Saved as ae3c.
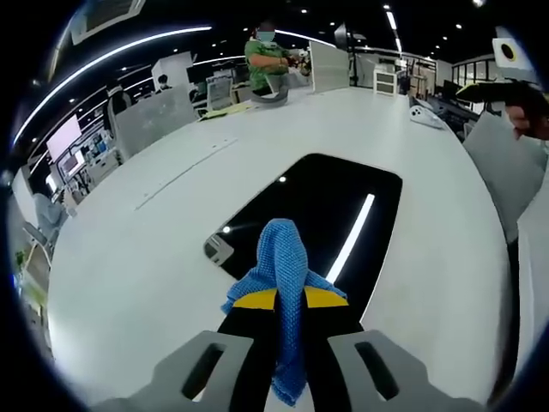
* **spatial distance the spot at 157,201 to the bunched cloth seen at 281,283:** 27.9 centimetres.
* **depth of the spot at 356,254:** 14.6 centimetres.
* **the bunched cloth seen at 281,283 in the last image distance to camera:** 10.5 centimetres.
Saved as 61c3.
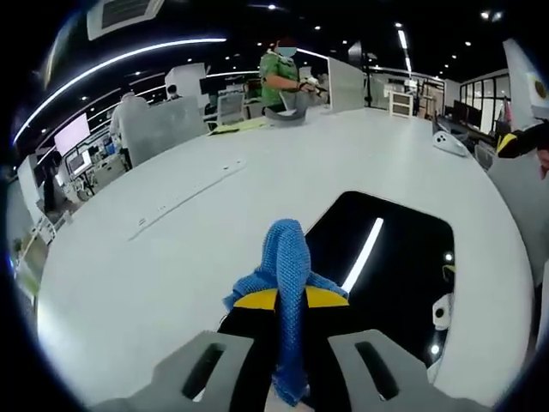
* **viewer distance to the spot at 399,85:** 396.8 centimetres.
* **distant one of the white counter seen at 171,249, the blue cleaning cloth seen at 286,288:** The white counter.
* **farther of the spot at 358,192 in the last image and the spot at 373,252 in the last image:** The spot at 358,192 in the last image.
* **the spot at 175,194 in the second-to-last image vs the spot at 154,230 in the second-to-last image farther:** The spot at 175,194 in the second-to-last image.
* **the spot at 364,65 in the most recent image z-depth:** 135.8 centimetres.
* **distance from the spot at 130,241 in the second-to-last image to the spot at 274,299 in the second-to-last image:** 24.9 centimetres.
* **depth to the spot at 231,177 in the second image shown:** 32.2 centimetres.
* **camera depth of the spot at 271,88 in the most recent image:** 126.6 centimetres.
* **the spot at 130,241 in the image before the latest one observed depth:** 19.5 centimetres.
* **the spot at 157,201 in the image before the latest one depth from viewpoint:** 26.1 centimetres.
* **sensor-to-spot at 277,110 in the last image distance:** 133.5 centimetres.
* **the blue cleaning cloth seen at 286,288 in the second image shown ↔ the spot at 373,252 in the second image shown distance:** 9.4 centimetres.
